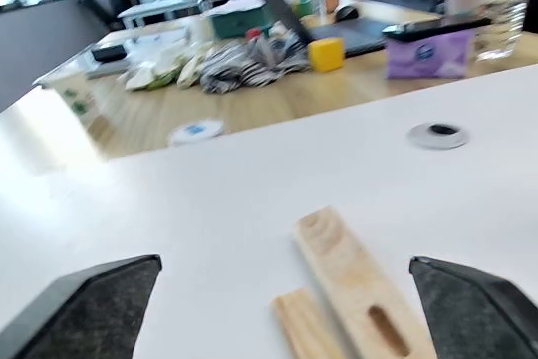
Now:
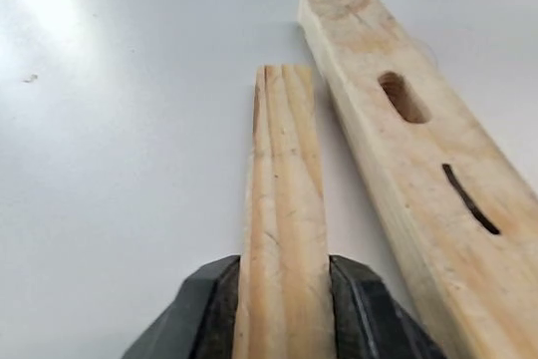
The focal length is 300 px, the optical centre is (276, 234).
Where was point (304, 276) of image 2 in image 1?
out of view
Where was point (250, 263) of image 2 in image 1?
out of view
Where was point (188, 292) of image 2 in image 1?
on the gripper
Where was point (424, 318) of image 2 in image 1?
out of view
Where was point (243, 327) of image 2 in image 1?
out of view
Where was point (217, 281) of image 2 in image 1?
out of view
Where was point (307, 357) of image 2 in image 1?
out of view
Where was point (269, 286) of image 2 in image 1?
out of view
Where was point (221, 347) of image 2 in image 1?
out of view
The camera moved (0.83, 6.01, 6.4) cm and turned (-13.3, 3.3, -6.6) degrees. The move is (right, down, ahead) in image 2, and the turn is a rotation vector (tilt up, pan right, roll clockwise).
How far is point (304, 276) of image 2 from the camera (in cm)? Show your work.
Match in image 1: out of view, so can't triangulate
Depth by eye: about 9.1 cm
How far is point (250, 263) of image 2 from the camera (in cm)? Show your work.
Match in image 1: out of view, so can't triangulate
Depth by eye: about 9.5 cm
